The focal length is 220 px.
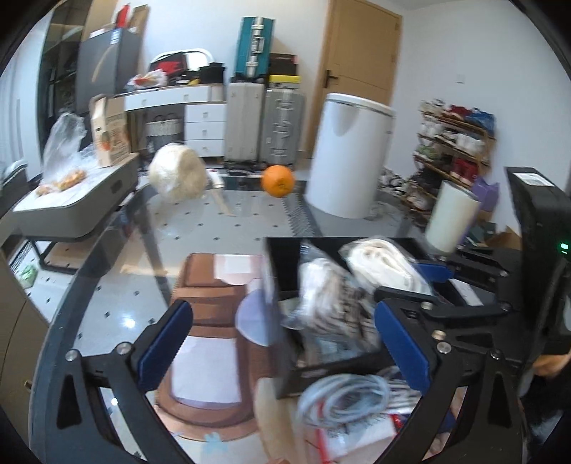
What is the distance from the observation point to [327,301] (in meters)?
0.143

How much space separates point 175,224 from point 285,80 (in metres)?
1.795

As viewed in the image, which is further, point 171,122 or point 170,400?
point 171,122

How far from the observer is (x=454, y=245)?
1.090ft

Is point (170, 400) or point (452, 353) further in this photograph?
point (170, 400)

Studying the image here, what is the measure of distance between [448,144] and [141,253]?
181.5cm

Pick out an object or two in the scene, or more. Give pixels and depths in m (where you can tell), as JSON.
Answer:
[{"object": "logo bag", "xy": [331, 296], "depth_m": 0.145}, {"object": "grey cable coil", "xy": [342, 396]}]

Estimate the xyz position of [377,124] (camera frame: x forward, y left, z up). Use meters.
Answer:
(0.311, -0.157, 0.191)

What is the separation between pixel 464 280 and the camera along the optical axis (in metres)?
0.143

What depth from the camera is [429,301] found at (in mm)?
128

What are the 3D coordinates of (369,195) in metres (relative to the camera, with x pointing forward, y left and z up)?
(0.404, -0.168, 0.083)

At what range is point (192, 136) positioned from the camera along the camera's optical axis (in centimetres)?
162.8

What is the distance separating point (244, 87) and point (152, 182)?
1.555 m

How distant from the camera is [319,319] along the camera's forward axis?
13.8cm

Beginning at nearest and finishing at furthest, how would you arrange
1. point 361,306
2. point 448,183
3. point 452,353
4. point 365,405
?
point 452,353 → point 365,405 → point 361,306 → point 448,183

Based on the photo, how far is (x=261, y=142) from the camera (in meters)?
1.762

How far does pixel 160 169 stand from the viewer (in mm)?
327

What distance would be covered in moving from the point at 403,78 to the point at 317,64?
1.013 m
